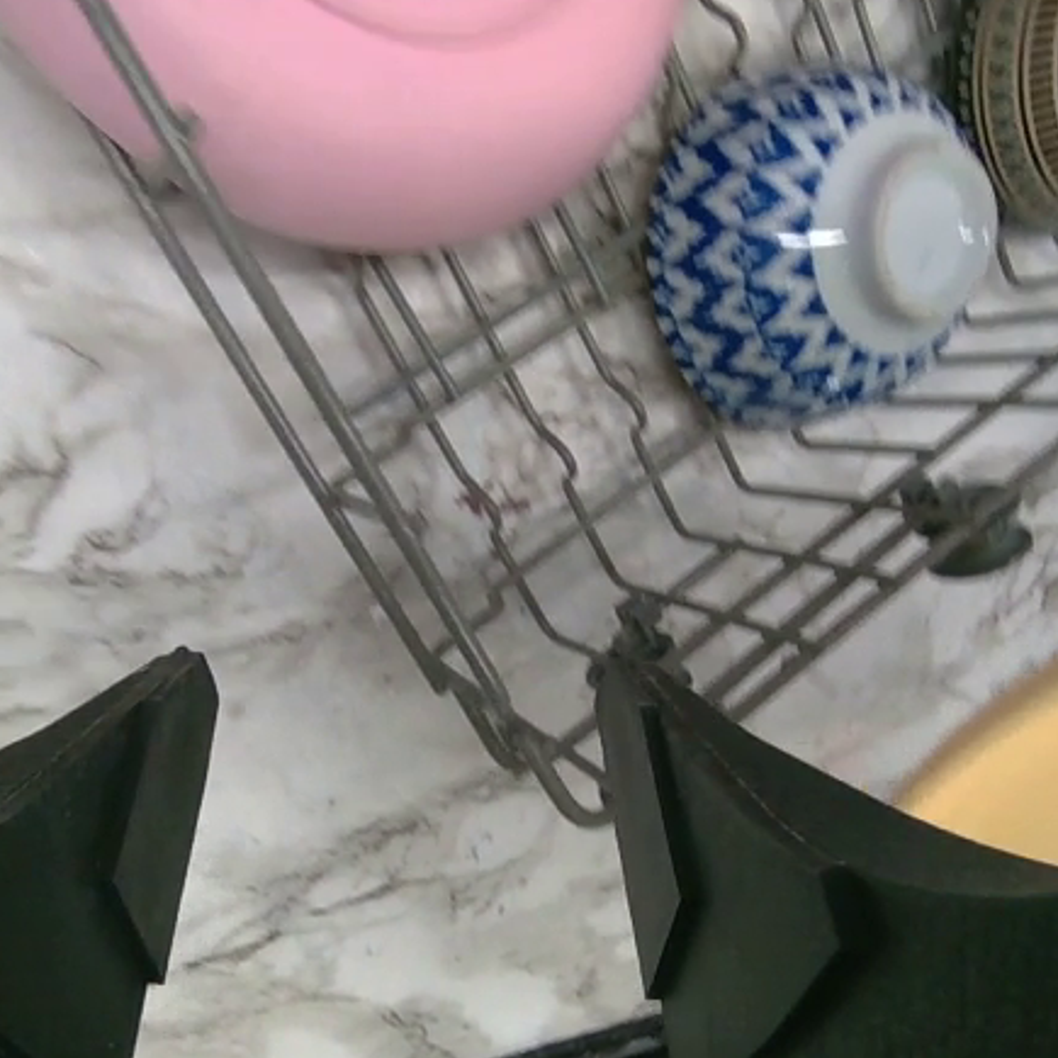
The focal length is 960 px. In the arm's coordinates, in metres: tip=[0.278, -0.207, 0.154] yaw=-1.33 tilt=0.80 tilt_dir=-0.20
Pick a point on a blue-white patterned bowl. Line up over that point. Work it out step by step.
Blue-white patterned bowl: at (820, 237)
Going straight down, the gripper lands at: (230, 549)
Offset right in the picture ≈ 0.154 m
Offset up in the picture ≈ 0.087 m
Picture right, in the arm's axes = (cos(yaw), sin(yaw)) = (cos(-1.33), sin(-1.33)) = (0.238, -0.971)
Picture up, in the arm's axes = (-sin(yaw), cos(yaw)) = (0.971, 0.238)
Move = offset right × picture right + offset up × picture up = 0.154 × (0.238, -0.971) + 0.087 × (0.971, 0.238) = (0.121, -0.129) m
Target = tip + move = (0.278, -0.207) + (0.121, -0.129) = (0.399, -0.336) m
Distance to move = √(0.121² + (-0.129)²) = 0.177 m
Lined up already (within 0.02 m)? 0.177 ≥ 0.02, so no
